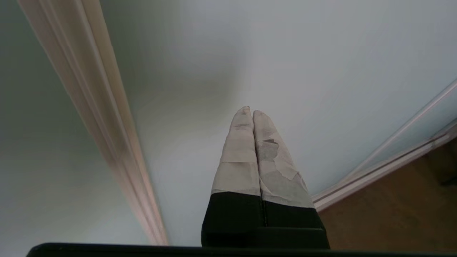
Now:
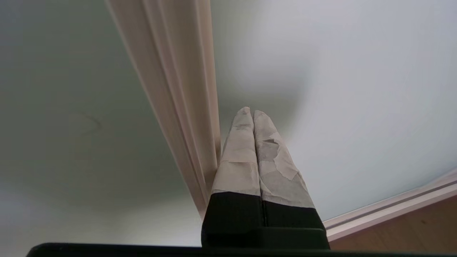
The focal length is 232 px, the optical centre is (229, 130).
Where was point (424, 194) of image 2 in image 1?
[337, 192]
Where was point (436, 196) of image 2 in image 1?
[345, 192]
